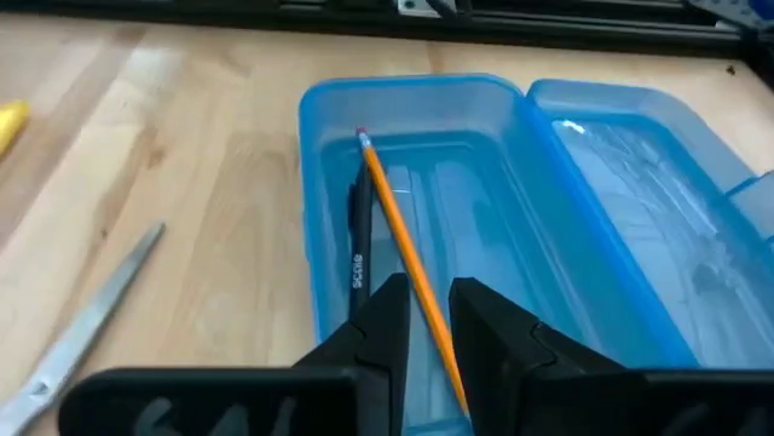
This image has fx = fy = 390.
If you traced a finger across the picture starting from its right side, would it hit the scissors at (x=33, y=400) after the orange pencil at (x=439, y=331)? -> yes
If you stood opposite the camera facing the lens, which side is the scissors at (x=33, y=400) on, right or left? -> right
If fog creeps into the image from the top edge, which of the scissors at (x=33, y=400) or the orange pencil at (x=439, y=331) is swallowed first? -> the orange pencil
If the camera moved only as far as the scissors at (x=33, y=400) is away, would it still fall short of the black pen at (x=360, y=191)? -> yes
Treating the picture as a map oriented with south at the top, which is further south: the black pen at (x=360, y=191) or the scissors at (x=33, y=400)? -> the black pen
